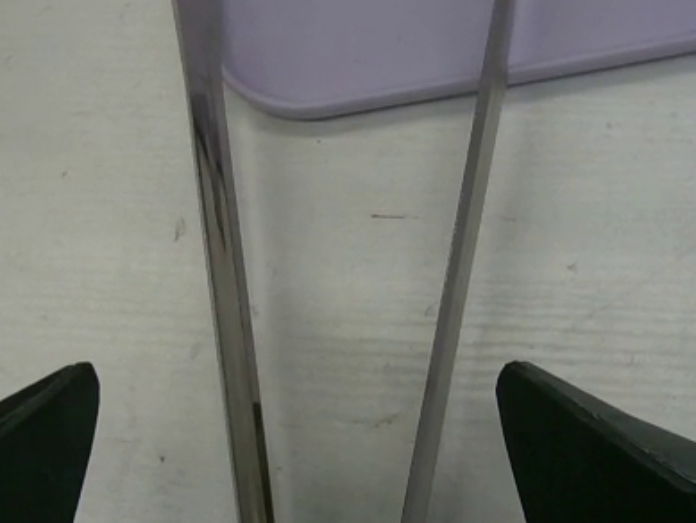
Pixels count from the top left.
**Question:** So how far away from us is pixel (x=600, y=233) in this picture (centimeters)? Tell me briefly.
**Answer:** The distance between the lens and pixel (x=600, y=233) is 19.4 cm.

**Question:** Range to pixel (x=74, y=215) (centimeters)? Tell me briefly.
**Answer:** From the viewpoint of this photo, pixel (x=74, y=215) is 21.9 cm away.

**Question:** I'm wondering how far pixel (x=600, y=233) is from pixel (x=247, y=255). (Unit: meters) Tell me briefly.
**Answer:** The real-world distance between pixel (x=247, y=255) and pixel (x=600, y=233) is approximately 0.098 m.

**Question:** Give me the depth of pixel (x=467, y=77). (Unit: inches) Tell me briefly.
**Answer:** Pixel (x=467, y=77) has a depth from the camera of 8.3 in.

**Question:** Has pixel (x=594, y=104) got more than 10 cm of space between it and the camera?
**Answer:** yep

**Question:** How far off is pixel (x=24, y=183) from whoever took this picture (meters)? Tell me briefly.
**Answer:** Pixel (x=24, y=183) appears at a camera distance of 0.225 m.

